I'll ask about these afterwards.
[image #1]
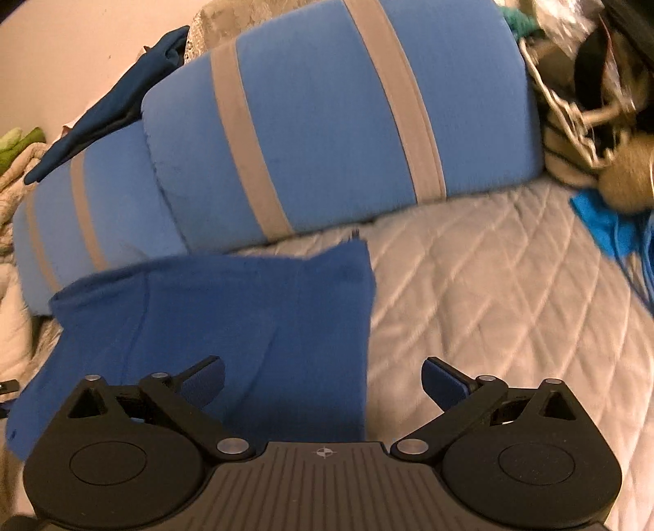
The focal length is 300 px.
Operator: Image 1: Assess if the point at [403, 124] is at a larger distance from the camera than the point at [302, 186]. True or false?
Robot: false
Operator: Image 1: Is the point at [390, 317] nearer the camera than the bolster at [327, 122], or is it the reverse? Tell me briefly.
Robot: The point at [390, 317] is closer to the camera.
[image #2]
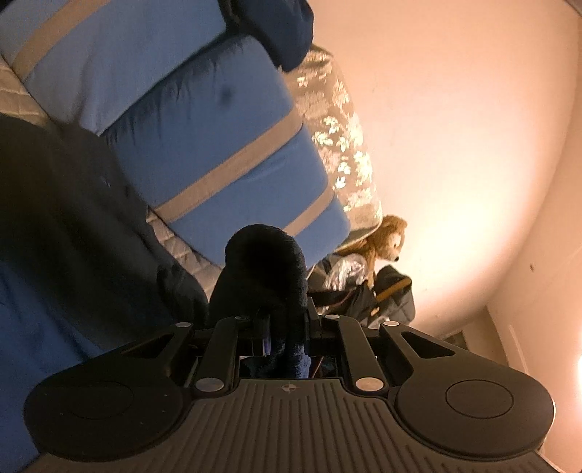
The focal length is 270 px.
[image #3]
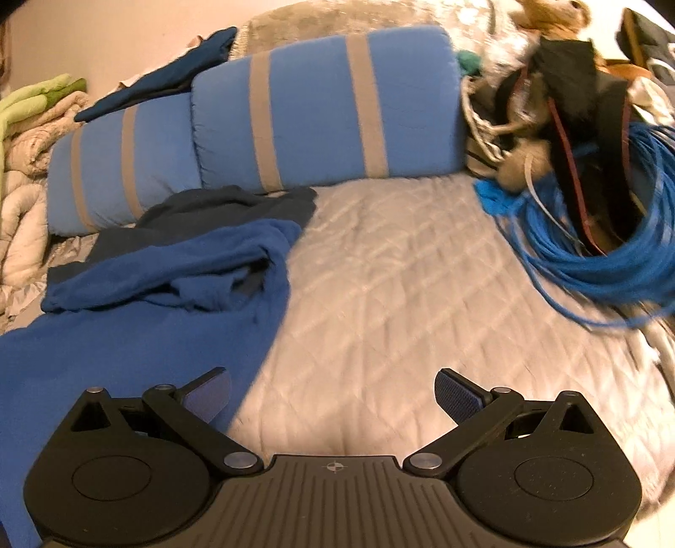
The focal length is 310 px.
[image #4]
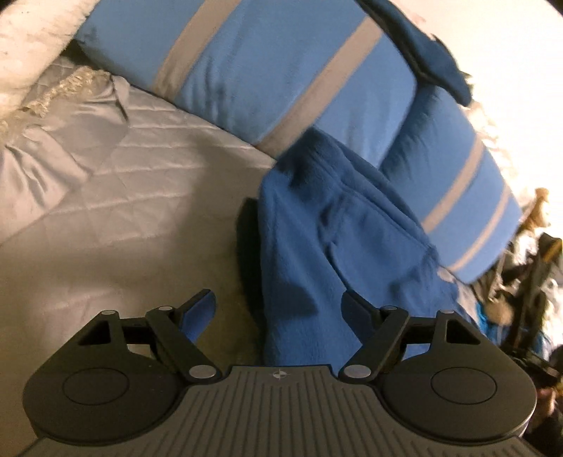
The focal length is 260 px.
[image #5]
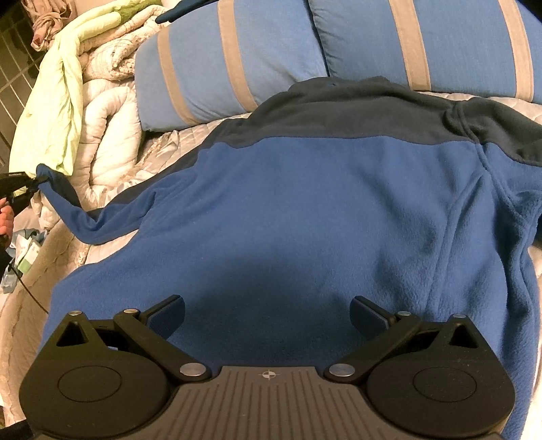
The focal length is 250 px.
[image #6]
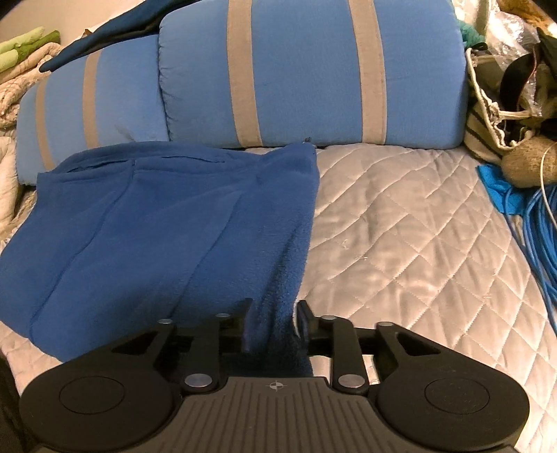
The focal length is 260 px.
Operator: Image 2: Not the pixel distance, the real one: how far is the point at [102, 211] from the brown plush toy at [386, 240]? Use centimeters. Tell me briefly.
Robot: Somewhere around 89.4 cm.
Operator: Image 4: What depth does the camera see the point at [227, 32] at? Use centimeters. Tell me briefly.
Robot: Estimated at 26.3 cm.
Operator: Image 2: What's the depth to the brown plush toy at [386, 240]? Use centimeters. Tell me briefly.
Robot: The depth is 94.8 cm.
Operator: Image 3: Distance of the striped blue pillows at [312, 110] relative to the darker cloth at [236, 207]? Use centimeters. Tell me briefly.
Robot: Around 23.2 cm, point to point.
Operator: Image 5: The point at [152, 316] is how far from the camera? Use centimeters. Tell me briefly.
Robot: Estimated at 9.1 cm.
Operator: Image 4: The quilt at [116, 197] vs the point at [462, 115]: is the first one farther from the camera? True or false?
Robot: false
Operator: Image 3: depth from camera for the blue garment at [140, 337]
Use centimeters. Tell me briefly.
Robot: I'd say 31.3 cm.
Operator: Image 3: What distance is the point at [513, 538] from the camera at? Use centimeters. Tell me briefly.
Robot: About 3.3 cm from the camera.
